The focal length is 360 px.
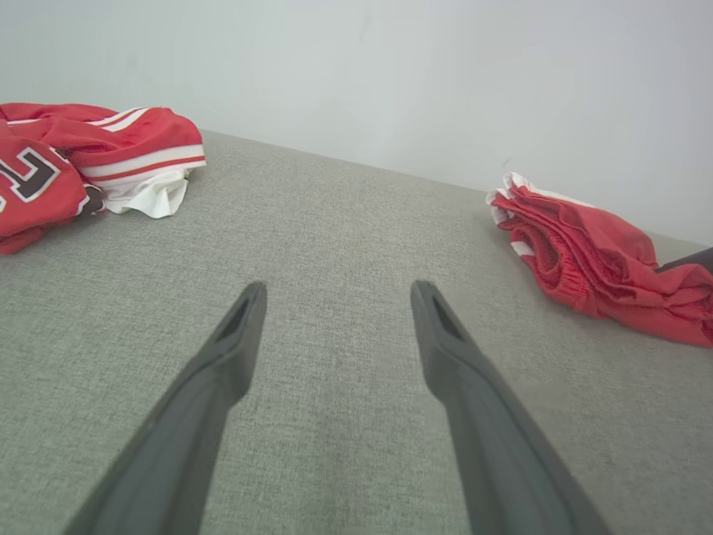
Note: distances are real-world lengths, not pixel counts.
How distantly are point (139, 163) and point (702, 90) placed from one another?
0.735m

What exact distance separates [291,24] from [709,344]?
0.563m

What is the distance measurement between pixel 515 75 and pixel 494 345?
0.464 metres

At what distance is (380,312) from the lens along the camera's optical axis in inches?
8.42

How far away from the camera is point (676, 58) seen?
0.504 metres

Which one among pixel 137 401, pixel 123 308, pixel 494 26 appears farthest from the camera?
pixel 494 26

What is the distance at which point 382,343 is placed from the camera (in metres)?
0.196

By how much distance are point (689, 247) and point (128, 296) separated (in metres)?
0.611

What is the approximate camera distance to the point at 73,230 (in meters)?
0.213

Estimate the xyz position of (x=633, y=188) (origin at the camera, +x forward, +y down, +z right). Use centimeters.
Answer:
(61.0, -13.1, 45.8)

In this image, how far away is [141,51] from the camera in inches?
19.63

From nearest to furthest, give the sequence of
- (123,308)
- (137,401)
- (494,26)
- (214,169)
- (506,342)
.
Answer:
(137,401) → (123,308) → (506,342) → (214,169) → (494,26)

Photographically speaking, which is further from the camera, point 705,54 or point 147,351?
point 705,54

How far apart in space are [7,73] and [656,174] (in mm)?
1045

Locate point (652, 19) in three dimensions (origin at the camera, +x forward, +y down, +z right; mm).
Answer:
(481, -328, 391)

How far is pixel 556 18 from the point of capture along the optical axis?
482 mm

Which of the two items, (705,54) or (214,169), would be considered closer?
(214,169)

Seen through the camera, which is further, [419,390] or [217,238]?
[217,238]

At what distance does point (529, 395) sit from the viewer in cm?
19.3

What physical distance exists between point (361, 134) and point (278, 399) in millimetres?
487

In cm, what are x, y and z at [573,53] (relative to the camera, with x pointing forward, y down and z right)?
(50.5, -29.3, 29.8)

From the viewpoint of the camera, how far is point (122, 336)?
16.7 centimetres

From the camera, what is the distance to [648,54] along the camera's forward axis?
503mm
